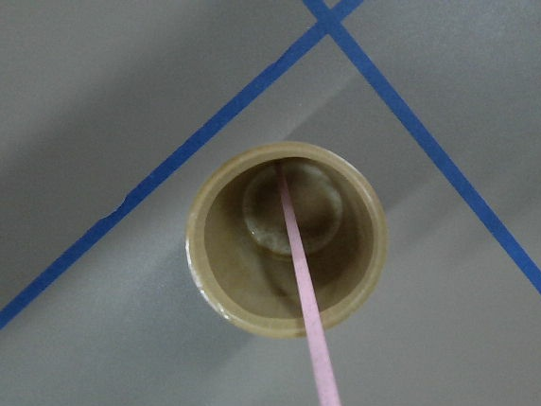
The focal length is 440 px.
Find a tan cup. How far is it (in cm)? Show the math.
Location: (218, 285)
Edge pixels: (190, 268), (382, 211)
Size in pixels = √((382 − 190)² + (268 − 211)²) = 200 px
Actual size ≈ 8.0 cm
Distance = focal length × actual size ÷ size in pixels = 440 × 8.0 ÷ 200 = 17.6 cm
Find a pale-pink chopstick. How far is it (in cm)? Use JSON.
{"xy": [305, 294], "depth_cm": 18.5}
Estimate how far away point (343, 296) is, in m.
0.185
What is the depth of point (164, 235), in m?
0.306
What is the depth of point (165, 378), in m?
0.323
